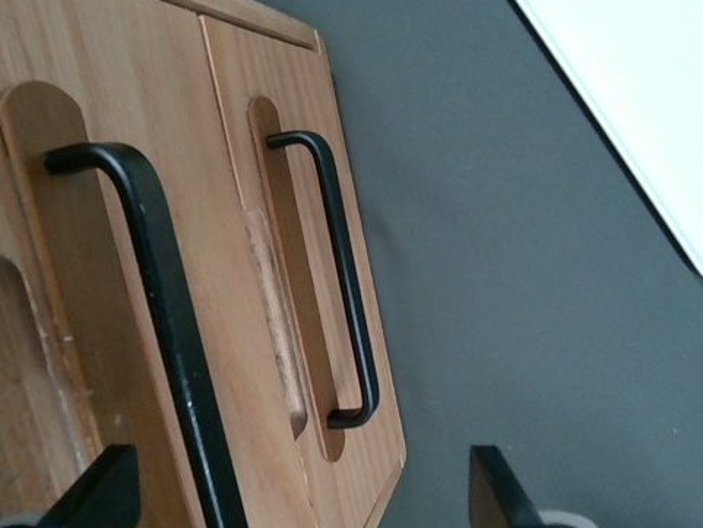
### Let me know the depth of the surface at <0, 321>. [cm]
about 15.0 cm

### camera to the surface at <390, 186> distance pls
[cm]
about 42.6 cm

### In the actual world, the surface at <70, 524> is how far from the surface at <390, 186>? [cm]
about 34.8 cm

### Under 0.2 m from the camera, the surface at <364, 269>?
no

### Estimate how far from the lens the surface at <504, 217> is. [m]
about 0.403 m

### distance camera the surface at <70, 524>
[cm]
about 10.6 cm

